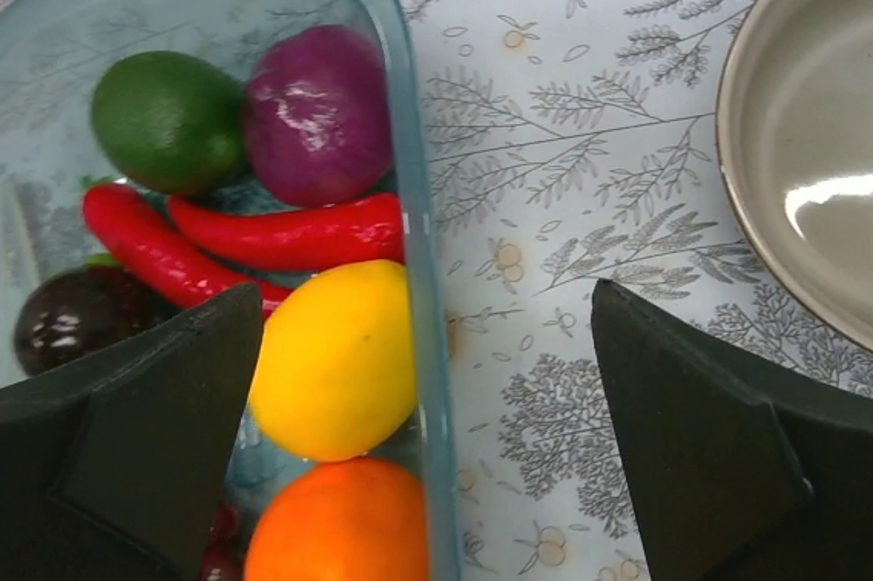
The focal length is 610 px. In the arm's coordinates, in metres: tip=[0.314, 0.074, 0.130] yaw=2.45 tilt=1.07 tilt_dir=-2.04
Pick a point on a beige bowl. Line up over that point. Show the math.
Beige bowl: pixel (821, 83)
Where the gripper would land: (528, 305)
Gap right in the image: about 0.112 m
Gap up in the image: about 0.078 m
Image right, in the arm's axes = (cos(yaw), sin(yaw)) = (cos(2.45), sin(2.45)) = (-0.770, 0.638)
Image up, in the arm's axes = (-sin(yaw), cos(yaw)) = (-0.638, -0.770)
Move = gap right * image right + gap up * image up = 0.112 * (-0.770, 0.638) + 0.078 * (-0.638, -0.770) = (-0.136, 0.011) m
Goal = tip + move = (0.314, 0.074) + (-0.136, 0.011) = (0.178, 0.085) m
Distance to move = sqrt((-0.136)^2 + 0.011^2) = 0.136 m
Already lined up (within 0.02 m)? 0.136 >= 0.02, so no
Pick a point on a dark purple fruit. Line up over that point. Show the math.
Dark purple fruit: pixel (88, 308)
Where the gripper would land: (528, 305)
Gap right in the image: about -0.187 m
Gap up in the image: about -0.003 m
Image right, in the arm's axes = (cos(yaw), sin(yaw)) = (cos(2.45), sin(2.45)) = (-0.770, 0.638)
Image up, in the arm's axes = (-sin(yaw), cos(yaw)) = (-0.638, -0.770)
Move = gap right * image right + gap up * image up = -0.187 * (-0.770, 0.638) + (-0.003) * (-0.638, -0.770) = (0.146, -0.117) m
Goal = tip + move = (0.314, 0.074) + (0.146, -0.117) = (0.460, -0.043) m
Distance to move = sqrt(0.146^2 + (-0.117)^2) = 0.187 m
Already lined up (within 0.02 m)? 0.187 >= 0.02, so no
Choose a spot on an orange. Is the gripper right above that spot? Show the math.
Orange: pixel (347, 523)
Where the gripper would land: (528, 305)
Gap right in the image: about -0.051 m
Gap up in the image: about -0.076 m
Image right, in the arm's axes = (cos(yaw), sin(yaw)) = (cos(2.45), sin(2.45)) = (-0.770, 0.638)
Image up, in the arm's axes = (-sin(yaw), cos(yaw)) = (-0.638, -0.770)
Move = gap right * image right + gap up * image up = -0.051 * (-0.770, 0.638) + (-0.076) * (-0.638, -0.770) = (0.088, 0.026) m
Goal = tip + move = (0.314, 0.074) + (0.088, 0.026) = (0.402, 0.100) m
Distance to move = sqrt(0.088^2 + 0.026^2) = 0.092 m
Lined up (within 0.02 m)? 0.092 >= 0.02, so no
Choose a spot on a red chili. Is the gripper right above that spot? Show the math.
Red chili: pixel (129, 227)
Where the gripper would land: (528, 305)
Gap right in the image: about -0.180 m
Gap up in the image: about 0.035 m
Image right, in the arm's axes = (cos(yaw), sin(yaw)) = (cos(2.45), sin(2.45)) = (-0.770, 0.638)
Image up, in the arm's axes = (-sin(yaw), cos(yaw)) = (-0.638, -0.770)
Move = gap right * image right + gap up * image up = -0.180 * (-0.770, 0.638) + 0.035 * (-0.638, -0.770) = (0.116, -0.142) m
Goal = tip + move = (0.314, 0.074) + (0.116, -0.142) = (0.430, -0.068) m
Distance to move = sqrt(0.116^2 + (-0.142)^2) = 0.183 m
Lined up (within 0.02 m)? 0.183 >= 0.02, so no
